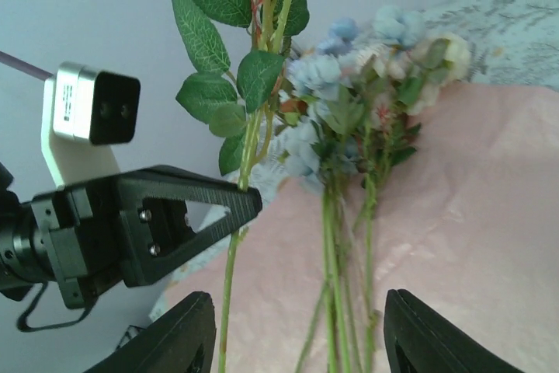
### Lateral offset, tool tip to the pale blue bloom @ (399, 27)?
right 10.5 cm

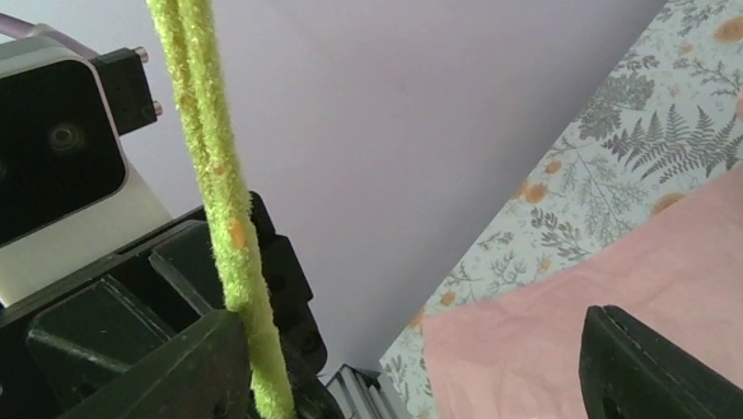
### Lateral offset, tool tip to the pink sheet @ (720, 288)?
right 24.1 cm

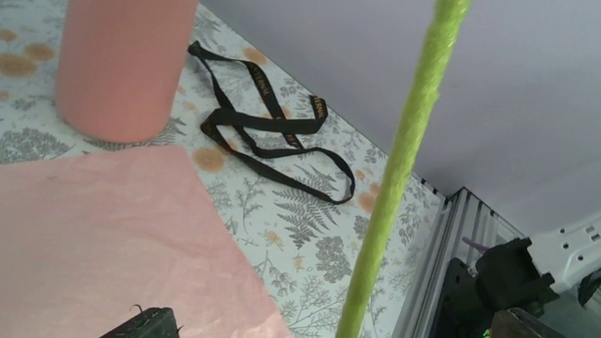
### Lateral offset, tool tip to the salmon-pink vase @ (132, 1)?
left 17.5 cm

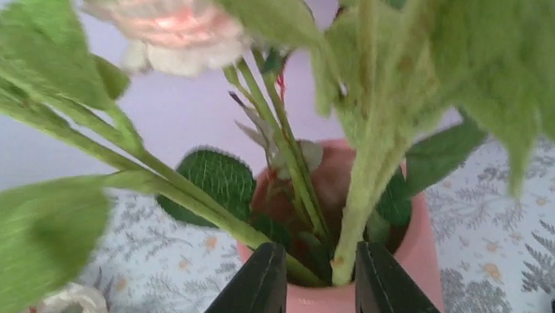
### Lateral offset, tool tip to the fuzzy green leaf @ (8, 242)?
left 7.0 cm

